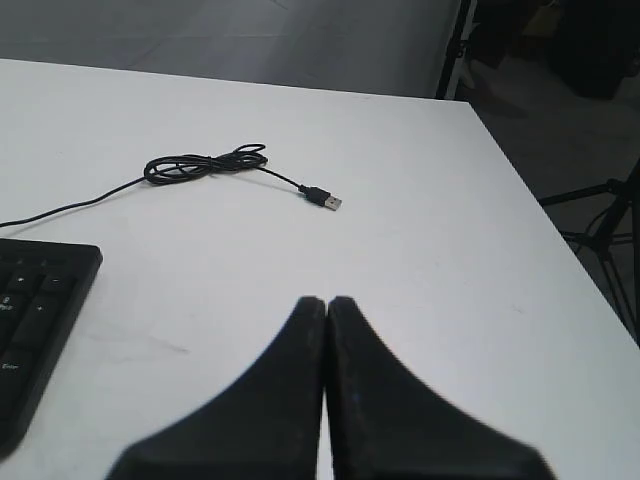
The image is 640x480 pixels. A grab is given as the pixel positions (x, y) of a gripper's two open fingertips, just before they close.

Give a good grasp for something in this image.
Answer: [[218, 147], [246, 181]]

